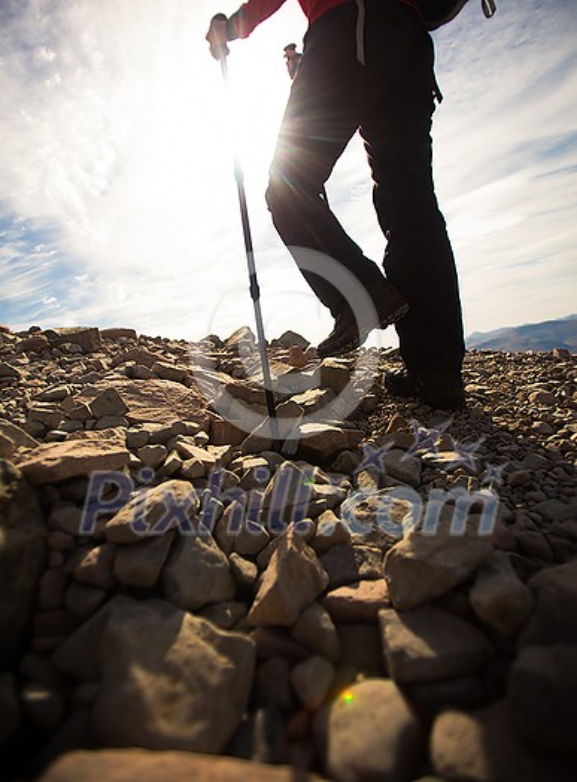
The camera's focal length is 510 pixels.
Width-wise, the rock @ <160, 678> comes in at 0.2 m.
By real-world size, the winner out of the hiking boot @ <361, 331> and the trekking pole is the trekking pole.
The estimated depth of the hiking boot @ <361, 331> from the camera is 1.3 m.
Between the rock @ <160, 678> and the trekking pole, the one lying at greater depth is the trekking pole.
